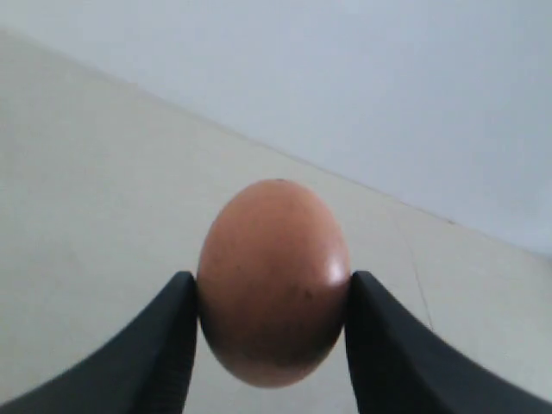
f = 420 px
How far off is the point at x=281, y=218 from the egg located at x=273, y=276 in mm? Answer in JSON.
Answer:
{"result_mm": 15}
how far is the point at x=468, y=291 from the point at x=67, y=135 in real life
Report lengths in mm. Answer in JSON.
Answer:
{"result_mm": 544}
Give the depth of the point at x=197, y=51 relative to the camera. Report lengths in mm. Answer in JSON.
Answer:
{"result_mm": 464}
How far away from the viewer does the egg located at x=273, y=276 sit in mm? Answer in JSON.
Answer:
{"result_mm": 103}
